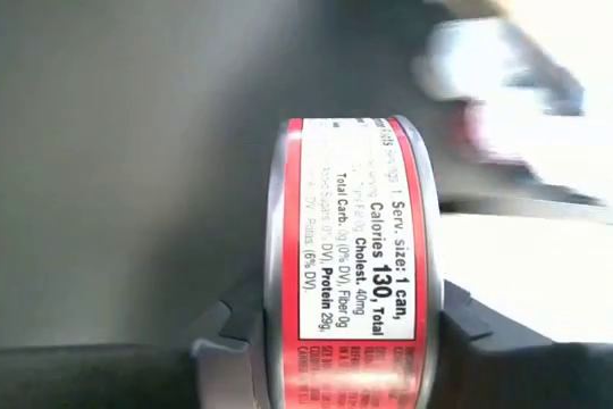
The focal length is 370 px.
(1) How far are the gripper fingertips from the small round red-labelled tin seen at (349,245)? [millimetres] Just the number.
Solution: 44
